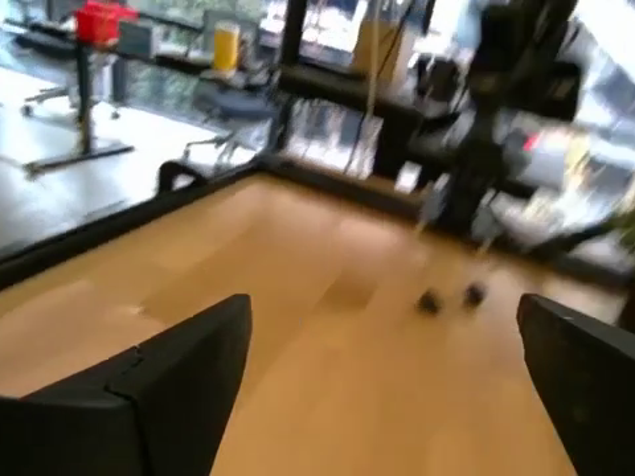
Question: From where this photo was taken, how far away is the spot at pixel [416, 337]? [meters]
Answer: 0.440 meters

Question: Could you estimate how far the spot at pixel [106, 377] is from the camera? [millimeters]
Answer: 67 millimeters

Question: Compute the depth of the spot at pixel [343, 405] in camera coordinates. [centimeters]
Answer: 34.2 centimeters

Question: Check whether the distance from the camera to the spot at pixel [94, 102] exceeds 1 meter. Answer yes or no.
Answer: yes

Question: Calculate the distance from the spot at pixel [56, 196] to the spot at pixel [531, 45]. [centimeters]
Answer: 243.7 centimeters

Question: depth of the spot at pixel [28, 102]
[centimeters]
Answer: 347.5 centimeters

